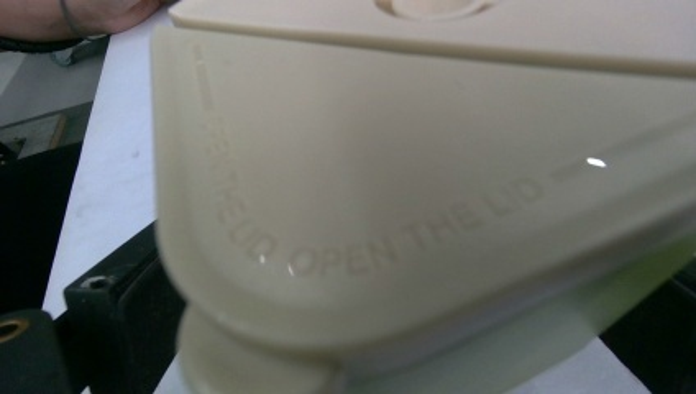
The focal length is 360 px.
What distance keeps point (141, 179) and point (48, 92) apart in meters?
1.910

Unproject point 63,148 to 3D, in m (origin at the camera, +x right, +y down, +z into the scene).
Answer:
(-0.326, -0.055, 0.406)

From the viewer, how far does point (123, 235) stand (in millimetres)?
192

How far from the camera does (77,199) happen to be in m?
0.215

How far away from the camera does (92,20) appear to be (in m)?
0.335

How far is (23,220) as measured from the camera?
0.335 meters

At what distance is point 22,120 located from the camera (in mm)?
1483

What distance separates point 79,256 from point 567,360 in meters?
0.230

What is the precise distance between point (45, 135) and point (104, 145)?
151.7 cm

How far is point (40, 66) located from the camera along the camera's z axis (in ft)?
5.845

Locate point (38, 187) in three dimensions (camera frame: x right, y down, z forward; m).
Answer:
(-0.315, -0.009, 0.362)

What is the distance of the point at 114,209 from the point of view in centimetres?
20.5

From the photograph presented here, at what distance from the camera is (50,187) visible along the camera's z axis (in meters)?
0.360

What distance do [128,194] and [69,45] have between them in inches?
10.20

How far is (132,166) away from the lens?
0.743 ft

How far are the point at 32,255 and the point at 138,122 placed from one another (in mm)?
171

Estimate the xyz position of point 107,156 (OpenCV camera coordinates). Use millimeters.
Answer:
(-160, -27, 237)
